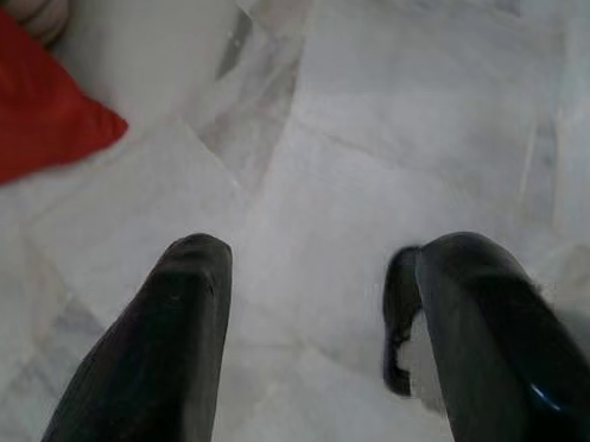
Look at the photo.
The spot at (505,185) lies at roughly 62 centimetres from the camera.
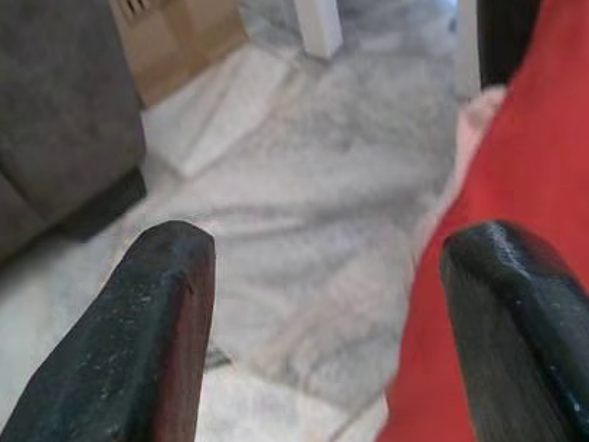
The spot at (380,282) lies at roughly 72 centimetres from the camera.
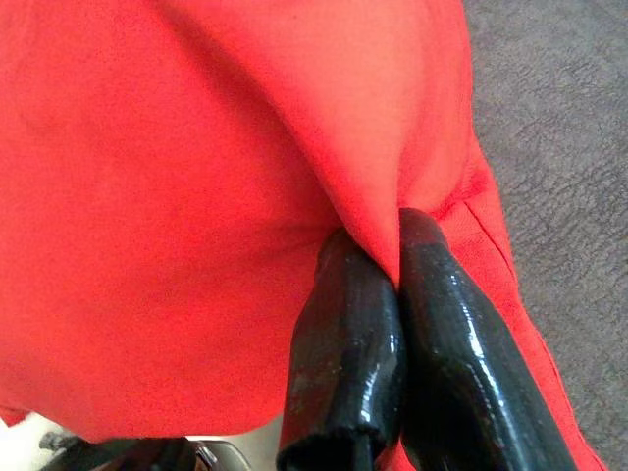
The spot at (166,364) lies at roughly 12 centimetres from the camera.
